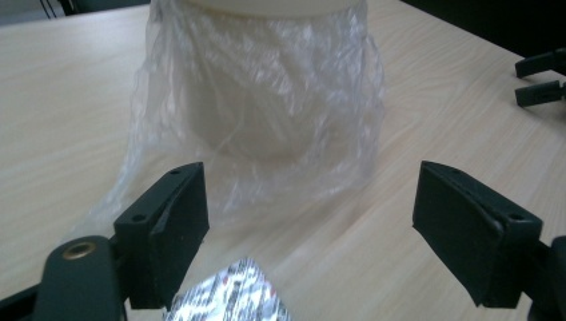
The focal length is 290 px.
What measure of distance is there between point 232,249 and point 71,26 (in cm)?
34.7

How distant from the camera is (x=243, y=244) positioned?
19.5 cm

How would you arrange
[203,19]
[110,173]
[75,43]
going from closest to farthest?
[203,19] < [110,173] < [75,43]

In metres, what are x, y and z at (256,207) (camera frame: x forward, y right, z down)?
(0.214, -0.019, 0.035)

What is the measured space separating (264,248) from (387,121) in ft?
0.630

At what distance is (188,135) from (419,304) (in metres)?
0.209

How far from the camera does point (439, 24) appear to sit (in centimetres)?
50.3

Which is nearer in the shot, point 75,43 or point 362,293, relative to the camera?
point 362,293

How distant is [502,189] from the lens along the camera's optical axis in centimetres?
26.1

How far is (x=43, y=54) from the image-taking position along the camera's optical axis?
302 millimetres

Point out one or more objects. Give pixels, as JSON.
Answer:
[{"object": "bag", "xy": [267, 100]}]

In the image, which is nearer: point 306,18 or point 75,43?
point 306,18

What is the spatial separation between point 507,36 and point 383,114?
1.371ft

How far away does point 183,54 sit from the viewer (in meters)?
0.181

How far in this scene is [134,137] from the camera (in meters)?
0.242

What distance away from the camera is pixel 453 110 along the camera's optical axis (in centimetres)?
33.4

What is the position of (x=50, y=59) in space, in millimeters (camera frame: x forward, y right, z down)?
(298, -242, -105)

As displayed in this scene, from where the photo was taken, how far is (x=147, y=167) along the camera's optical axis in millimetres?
224
